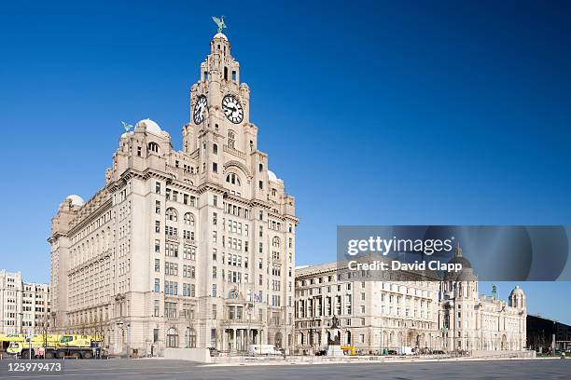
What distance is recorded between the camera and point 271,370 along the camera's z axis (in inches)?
2336

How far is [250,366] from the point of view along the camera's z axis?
67.1 m

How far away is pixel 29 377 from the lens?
144 feet

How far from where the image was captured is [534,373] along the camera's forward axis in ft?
204

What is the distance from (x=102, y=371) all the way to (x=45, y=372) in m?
4.81

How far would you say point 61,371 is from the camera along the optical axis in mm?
54781

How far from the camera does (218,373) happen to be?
2074 inches

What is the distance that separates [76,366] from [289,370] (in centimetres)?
2294

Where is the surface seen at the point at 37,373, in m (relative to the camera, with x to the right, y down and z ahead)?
(-20.43, 15.12, 51.56)

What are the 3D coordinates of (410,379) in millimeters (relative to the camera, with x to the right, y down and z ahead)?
(9672, 14633, 48188)

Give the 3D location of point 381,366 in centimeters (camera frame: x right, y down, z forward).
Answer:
(1113, 2057, 7275)

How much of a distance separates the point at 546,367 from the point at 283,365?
1315 inches

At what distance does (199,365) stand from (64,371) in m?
16.8

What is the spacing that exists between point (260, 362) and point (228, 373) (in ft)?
78.5

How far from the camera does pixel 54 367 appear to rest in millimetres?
60969

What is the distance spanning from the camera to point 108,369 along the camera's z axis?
195 ft

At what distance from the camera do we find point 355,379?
154ft

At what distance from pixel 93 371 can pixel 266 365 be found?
21.8 m
